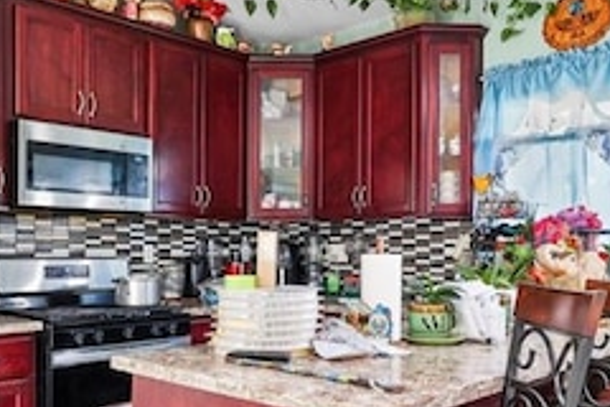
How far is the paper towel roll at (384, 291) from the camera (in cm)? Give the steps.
Endpoints: (382, 251), (382, 337)
True span ≈ 25.2 cm
Span in the image = 337 - 251 = 86 px
Focal length ≈ 680 px
Distance from the camera = focal length * true span / span in the image = 680 * 25.2 / 86 = 199.3 cm
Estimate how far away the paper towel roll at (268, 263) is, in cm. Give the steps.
Endpoints: (267, 229), (267, 288)
True span ≈ 16.2 cm
Span in the image = 288 - 229 = 59 px
Distance from the camera = focal length * true span / span in the image = 680 * 16.2 / 59 = 186.7 cm
